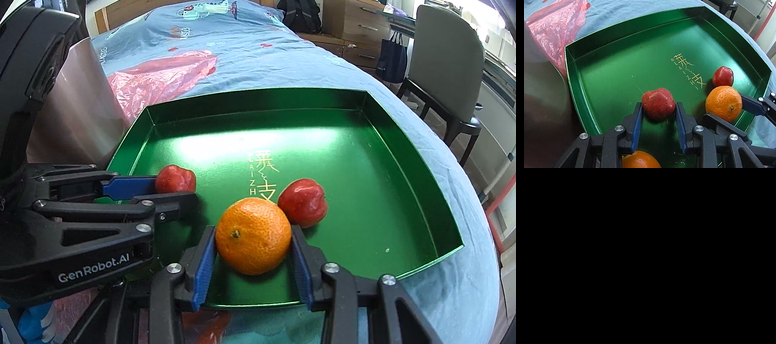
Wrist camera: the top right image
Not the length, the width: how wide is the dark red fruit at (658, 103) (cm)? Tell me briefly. Maybe 2.9cm.
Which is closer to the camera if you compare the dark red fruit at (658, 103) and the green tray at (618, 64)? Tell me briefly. Pretty sure it's the dark red fruit.
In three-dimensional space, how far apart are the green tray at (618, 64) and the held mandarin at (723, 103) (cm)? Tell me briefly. My estimate is 13.9cm.
